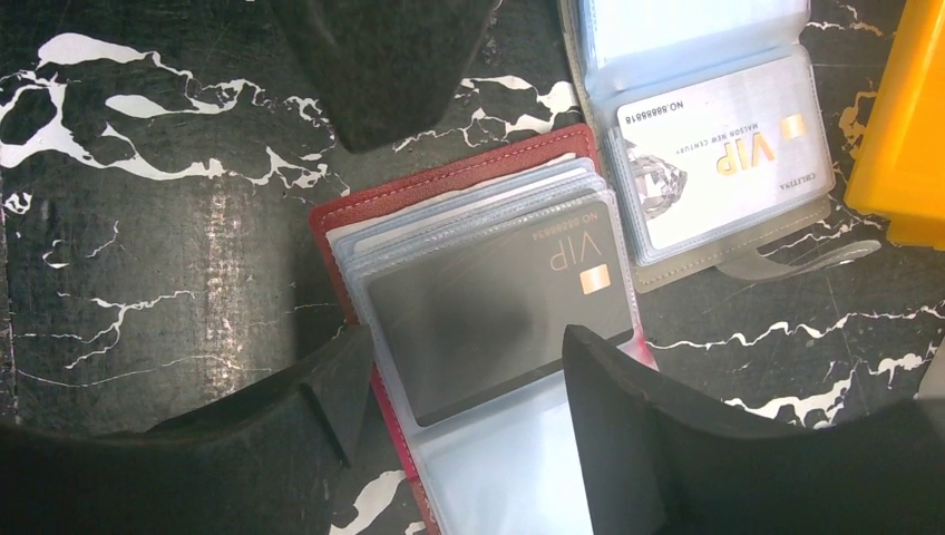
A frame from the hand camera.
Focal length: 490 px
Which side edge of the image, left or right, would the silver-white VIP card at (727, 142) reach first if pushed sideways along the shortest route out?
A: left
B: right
B: right
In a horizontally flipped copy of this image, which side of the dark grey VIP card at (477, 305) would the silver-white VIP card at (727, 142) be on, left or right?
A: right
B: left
B: left
